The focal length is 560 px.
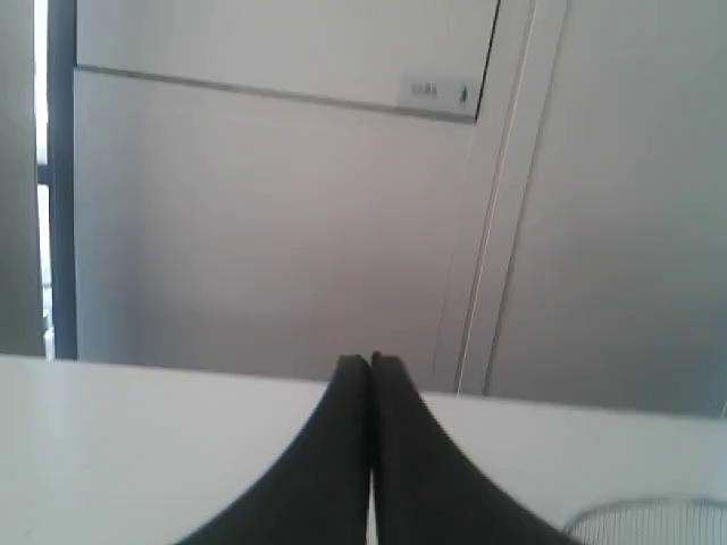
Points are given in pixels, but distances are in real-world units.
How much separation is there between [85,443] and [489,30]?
88.7 cm

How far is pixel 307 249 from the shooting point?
1104mm

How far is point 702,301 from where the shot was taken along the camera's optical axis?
1.12 metres

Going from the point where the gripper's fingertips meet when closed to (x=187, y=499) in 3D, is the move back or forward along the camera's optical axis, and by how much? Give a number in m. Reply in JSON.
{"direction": "forward", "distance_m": 0.418}

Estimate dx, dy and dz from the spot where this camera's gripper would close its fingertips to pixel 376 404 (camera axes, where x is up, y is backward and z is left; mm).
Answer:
(5, 25, -1)

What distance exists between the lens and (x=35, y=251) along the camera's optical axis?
40.18 inches

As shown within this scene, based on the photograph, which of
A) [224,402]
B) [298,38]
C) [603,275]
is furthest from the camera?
[603,275]

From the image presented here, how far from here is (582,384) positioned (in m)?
1.17

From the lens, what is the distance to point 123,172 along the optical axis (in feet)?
3.48

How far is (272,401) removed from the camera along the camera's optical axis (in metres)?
0.72

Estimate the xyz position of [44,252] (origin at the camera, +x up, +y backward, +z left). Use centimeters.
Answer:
(-1.1, -105.5, 59.1)

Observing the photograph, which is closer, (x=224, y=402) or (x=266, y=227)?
(x=224, y=402)

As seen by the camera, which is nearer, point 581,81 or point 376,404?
point 376,404

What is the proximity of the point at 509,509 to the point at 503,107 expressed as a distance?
1.04 meters

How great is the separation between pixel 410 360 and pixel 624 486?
0.57 m

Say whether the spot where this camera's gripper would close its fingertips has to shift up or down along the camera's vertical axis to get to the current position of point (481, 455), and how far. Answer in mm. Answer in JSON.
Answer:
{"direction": "down", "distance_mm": 212}

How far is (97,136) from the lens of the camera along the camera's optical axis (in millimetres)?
1044

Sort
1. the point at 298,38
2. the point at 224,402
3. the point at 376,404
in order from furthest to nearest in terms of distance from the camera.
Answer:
the point at 298,38
the point at 224,402
the point at 376,404

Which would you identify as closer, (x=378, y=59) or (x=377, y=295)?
(x=378, y=59)

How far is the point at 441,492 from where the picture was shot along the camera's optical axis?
7.0 cm

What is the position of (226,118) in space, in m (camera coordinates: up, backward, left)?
(0.238, -1.039, 0.250)

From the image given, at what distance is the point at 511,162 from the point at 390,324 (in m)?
0.40

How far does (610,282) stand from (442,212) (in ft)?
1.19

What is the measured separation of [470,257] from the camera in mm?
1102

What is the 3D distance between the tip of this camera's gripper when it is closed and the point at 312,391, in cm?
66.4

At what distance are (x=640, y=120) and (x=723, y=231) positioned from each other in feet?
0.91

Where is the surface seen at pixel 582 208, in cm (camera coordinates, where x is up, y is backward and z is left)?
(7.4, -107.1, -42.0)
